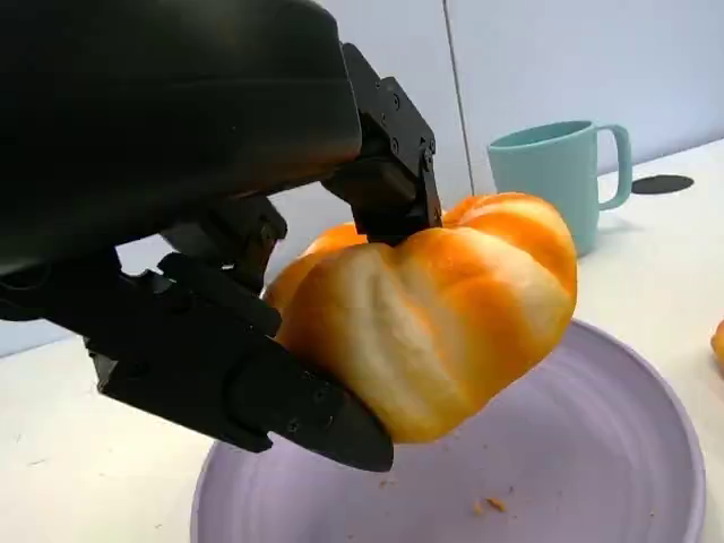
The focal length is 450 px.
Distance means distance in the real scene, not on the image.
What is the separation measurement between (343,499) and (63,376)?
0.325 metres

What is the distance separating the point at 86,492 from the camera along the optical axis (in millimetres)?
243

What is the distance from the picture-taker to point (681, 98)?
48.4 centimetres

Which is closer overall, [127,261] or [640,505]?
[640,505]

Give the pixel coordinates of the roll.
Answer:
(436, 317)

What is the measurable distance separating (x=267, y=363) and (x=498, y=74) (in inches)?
16.85

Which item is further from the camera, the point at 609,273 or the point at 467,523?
the point at 609,273

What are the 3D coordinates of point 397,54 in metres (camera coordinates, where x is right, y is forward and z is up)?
(0.027, 0.407, 0.201)

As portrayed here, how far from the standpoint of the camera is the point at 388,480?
0.643 ft

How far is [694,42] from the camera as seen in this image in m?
0.455

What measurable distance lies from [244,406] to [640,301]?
26.8 centimetres

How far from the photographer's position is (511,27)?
1.361 feet

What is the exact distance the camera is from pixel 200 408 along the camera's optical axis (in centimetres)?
8.4

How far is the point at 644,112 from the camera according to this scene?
1.594ft

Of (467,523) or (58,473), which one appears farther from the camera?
(58,473)

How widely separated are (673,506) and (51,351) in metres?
0.525

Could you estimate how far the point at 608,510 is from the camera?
156 millimetres

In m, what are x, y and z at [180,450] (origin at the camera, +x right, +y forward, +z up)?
(-0.109, 0.256, -0.103)
